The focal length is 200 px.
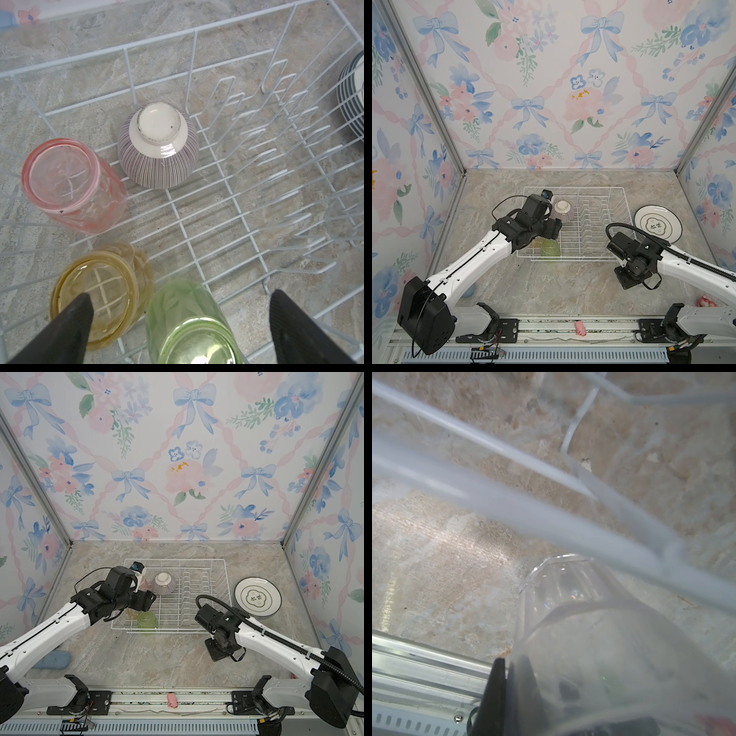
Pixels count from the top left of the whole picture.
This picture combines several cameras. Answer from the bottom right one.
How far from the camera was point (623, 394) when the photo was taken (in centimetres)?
12.9

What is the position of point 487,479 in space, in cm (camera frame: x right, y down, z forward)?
(-4.4, -4.5, 12.7)

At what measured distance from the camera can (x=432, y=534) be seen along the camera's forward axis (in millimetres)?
132

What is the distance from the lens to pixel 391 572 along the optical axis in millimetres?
135

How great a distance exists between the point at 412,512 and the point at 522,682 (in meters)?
0.121

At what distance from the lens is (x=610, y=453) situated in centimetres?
14.0

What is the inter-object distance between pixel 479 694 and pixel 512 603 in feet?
0.384

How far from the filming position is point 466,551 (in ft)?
0.469

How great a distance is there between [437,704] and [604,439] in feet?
0.903

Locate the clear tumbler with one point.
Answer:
[566,593]

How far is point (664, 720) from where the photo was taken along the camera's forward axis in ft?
0.422

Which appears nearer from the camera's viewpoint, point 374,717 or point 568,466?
point 568,466

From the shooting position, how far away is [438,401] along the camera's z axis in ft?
0.345

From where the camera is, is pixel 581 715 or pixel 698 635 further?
pixel 698 635

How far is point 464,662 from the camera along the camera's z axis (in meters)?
0.185

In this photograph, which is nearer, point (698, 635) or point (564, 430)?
point (564, 430)

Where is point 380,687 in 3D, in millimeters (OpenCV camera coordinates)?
(-174, 127, 174)

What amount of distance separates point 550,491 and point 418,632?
0.523 feet
